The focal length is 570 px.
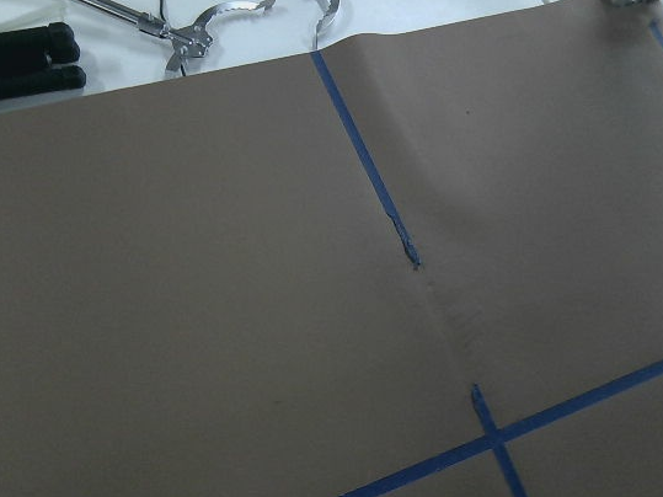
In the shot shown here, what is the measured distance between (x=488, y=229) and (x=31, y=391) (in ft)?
1.180

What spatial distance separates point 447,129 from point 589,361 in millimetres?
230

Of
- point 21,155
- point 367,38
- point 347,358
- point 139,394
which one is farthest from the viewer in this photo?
point 367,38

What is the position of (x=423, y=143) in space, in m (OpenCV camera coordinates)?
(0.082, -0.093, 0.506)

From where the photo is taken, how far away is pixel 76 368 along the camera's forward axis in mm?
390

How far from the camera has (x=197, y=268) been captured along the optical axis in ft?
1.413

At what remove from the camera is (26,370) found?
1.266 feet

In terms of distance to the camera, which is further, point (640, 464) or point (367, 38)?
point (367, 38)

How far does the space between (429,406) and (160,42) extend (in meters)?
0.479

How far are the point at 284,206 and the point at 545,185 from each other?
0.232m

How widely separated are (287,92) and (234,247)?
159 mm

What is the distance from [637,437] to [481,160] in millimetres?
253

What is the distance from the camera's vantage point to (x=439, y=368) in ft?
1.379

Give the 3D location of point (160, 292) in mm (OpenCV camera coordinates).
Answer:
(-124, 32, 420)

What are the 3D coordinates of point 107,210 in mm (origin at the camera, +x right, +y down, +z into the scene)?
(-171, -29, 442)

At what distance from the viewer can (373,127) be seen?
507 millimetres

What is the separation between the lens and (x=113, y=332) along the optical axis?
40.4 centimetres

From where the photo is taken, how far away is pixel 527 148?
51.7cm

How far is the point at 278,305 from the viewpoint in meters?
0.426

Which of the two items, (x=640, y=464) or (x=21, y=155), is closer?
(x=640, y=464)

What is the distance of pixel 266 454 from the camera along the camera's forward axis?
0.381 meters

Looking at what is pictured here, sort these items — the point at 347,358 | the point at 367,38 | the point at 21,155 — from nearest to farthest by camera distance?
the point at 347,358
the point at 21,155
the point at 367,38

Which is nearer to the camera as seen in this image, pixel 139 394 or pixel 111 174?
pixel 139 394
